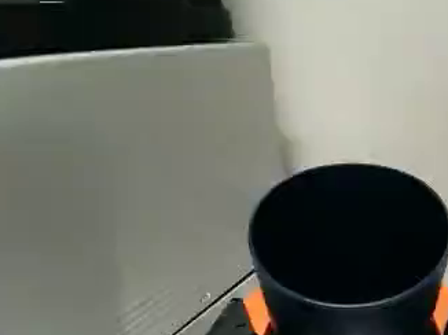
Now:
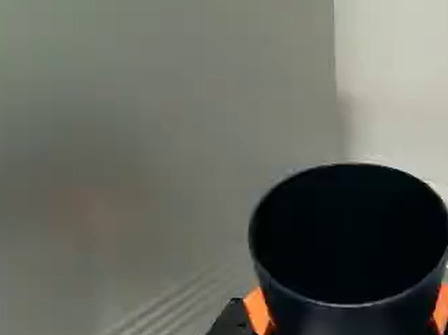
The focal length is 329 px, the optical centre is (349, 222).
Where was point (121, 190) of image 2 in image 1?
[136, 220]
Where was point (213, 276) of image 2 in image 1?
[193, 274]
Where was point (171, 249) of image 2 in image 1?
[165, 256]
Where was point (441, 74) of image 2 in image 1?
[353, 126]
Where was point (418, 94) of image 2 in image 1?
[340, 138]
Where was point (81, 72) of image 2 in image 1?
[115, 156]
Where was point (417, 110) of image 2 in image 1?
[340, 150]
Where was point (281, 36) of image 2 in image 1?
[234, 113]
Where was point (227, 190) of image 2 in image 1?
[201, 215]
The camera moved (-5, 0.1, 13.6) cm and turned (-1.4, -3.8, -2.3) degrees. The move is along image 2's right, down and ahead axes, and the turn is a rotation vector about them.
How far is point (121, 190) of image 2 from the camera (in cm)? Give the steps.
Same point in image 1: (136, 220)
Lens distortion: small
With the camera's turn undone = (136, 220) rotated by (1.4, 3.8, 2.3) degrees = (166, 204)
Disparity in x = 166 - 121 = 45 px
Pixels from centre = 166 - 349 = -183 px
Depth = (focal length * move right - pixels from centre * move ahead) / disparity = (329 * (-5) - (-183) * 13.6) / 45 = (-1645 - (-2488.8)) / 45 = 843.8 / 45 = 18.8 cm
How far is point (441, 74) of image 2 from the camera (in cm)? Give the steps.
Same point in image 1: (353, 126)
Lens distortion: small
With the camera's turn undone = (353, 126) rotated by (1.4, 3.8, 2.3) degrees = (379, 118)
Disparity in x = 379 - 441 = -62 px
Pixels from centre = 379 - 349 = 30 px
Depth = (focal length * move right - pixels from centre * move ahead) / disparity = (329 * (-5) - 30 * 13.6) / (-62) = (-1645 - 408) / (-62) = -2053 / (-62) = 33.1 cm
